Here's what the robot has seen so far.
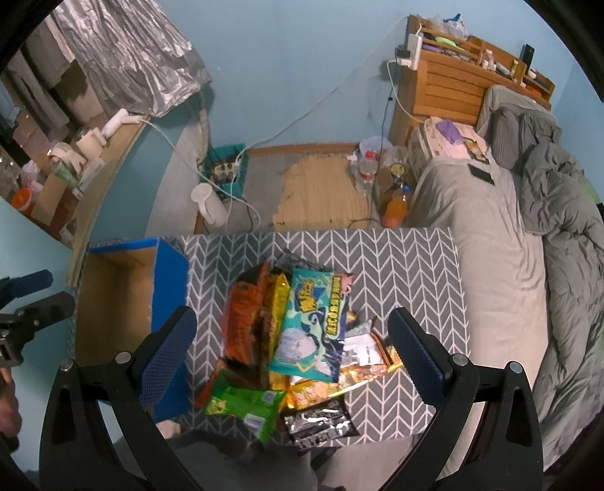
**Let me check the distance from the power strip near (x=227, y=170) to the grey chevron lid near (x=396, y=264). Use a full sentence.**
Going straight from the power strip near (x=227, y=170) to the grey chevron lid near (x=396, y=264) covers 123.1 centimeters.

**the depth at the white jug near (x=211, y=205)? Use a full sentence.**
Measured from the camera, the white jug near (x=211, y=205) is 112.9 centimeters away.

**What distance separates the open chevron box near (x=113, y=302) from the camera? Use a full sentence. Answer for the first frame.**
The photo places the open chevron box near (x=113, y=302) at a depth of 41.5 centimeters.

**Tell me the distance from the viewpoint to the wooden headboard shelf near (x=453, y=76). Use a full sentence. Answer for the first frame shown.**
Looking through the camera, the wooden headboard shelf near (x=453, y=76) is about 67.3 centimeters away.

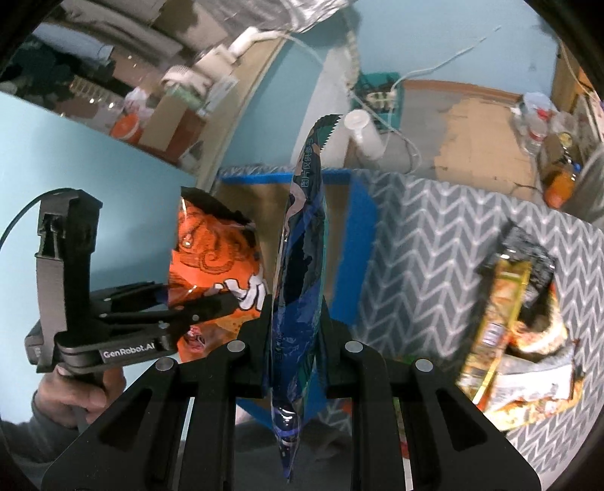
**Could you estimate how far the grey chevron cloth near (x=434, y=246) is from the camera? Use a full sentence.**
The distance between the lens and the grey chevron cloth near (x=434, y=246) is 25.8 centimeters.

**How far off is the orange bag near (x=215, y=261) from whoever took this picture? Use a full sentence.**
The orange bag near (x=215, y=261) is at a depth of 15.4 centimeters.

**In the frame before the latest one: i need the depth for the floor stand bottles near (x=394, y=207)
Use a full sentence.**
The depth at the floor stand bottles near (x=394, y=207) is 103.3 centimeters.

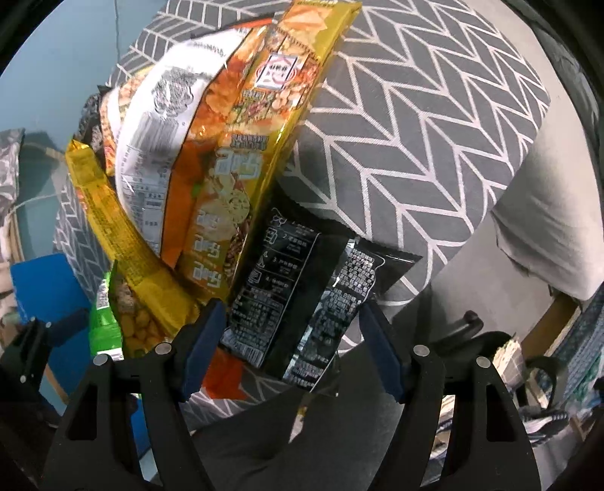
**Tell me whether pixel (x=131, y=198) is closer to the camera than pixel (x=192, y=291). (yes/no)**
yes

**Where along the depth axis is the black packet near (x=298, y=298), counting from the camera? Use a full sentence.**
In this image, the depth of the black packet near (x=298, y=298) is roughly 11.9 centimeters.

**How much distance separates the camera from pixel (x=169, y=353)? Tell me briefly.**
In camera coordinates, pixel (x=169, y=353) has a depth of 7.0 centimeters.

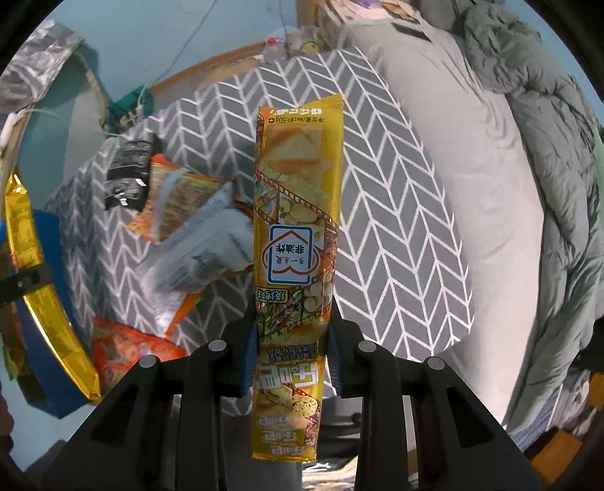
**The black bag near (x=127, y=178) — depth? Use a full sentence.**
From the lens, the black bag near (x=127, y=178) is about 20.1 centimeters away.

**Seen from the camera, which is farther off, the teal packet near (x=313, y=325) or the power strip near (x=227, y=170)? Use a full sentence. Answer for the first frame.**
Between the teal packet near (x=313, y=325) and the power strip near (x=227, y=170), the one lying at greater depth is the power strip.

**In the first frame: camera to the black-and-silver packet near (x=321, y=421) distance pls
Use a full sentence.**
The distance from the camera to the black-and-silver packet near (x=321, y=421) is 27.0 centimeters.

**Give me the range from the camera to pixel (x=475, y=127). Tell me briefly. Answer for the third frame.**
Pixel (x=475, y=127) lies at roughly 10.0 centimeters from the camera.

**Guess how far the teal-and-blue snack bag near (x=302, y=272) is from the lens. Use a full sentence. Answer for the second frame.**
The teal-and-blue snack bag near (x=302, y=272) has a depth from the camera of 7.9 centimeters.

